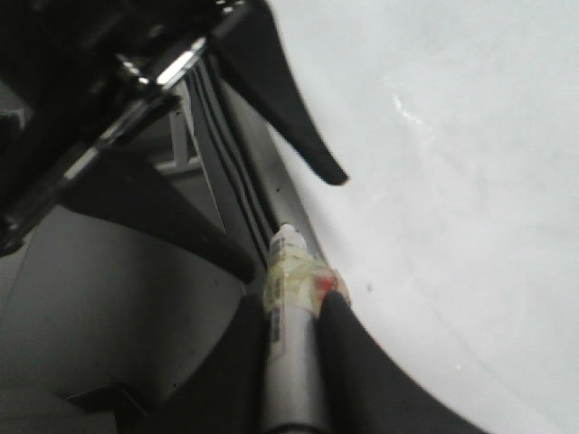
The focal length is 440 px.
[INFO] the point at 548,319 distance to camera: 19.4 centimeters.
[INFO] viewer distance to the point at 118,335: 111.6 centimeters.
[INFO] the point at 284,181 depth from viewpoint: 29.4 centimeters.
[INFO] lens-to-point at 109,18 distance: 12.9 centimeters.
[INFO] depth at the point at 270,352: 9.1 centimeters.
[INFO] the point at 334,202 distance from viewpoint: 27.0 centimeters.
